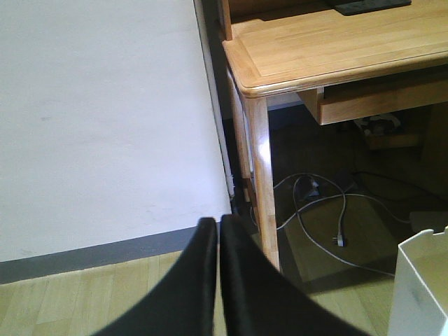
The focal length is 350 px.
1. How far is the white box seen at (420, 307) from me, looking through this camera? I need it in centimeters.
58.5 cm.
